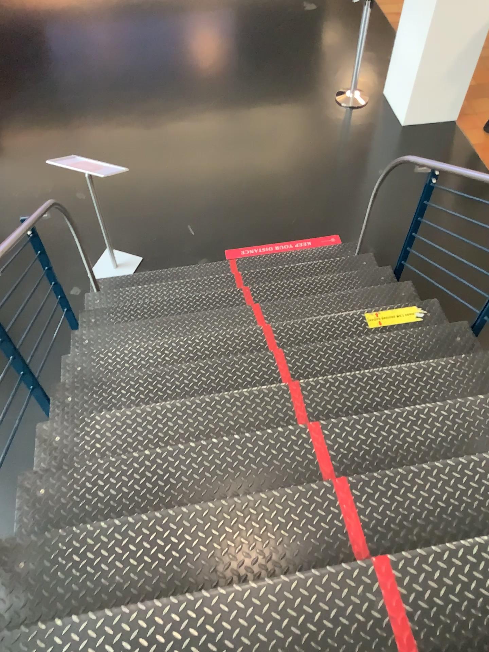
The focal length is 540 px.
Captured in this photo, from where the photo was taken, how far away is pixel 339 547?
5.53 ft

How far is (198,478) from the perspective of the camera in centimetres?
197

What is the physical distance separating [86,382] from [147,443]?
0.67 m

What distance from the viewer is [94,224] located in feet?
15.5

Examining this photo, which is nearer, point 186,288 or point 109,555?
point 109,555

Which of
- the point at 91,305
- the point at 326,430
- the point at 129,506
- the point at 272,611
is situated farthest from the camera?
the point at 91,305

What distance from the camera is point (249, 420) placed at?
2311 mm

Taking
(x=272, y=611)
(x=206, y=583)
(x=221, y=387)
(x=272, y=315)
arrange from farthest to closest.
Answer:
(x=272, y=315) > (x=221, y=387) > (x=206, y=583) > (x=272, y=611)

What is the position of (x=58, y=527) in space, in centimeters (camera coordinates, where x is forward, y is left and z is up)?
(180, 62, -69)

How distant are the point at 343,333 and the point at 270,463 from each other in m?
1.12

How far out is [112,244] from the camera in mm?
4617

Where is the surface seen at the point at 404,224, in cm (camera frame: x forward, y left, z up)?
(461, -138, 81)

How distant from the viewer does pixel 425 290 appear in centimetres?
349

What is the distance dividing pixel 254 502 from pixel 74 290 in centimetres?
286

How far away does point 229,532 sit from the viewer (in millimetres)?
1721

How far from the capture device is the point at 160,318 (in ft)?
11.0

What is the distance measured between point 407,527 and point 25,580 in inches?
47.2

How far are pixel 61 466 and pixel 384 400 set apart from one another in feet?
4.42

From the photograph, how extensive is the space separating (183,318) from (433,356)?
4.82 feet

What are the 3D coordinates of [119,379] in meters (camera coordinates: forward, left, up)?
(2.67, 0.61, -0.30)

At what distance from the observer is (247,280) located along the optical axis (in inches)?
152

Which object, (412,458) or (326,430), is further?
(326,430)

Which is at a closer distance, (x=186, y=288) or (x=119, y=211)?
(x=186, y=288)
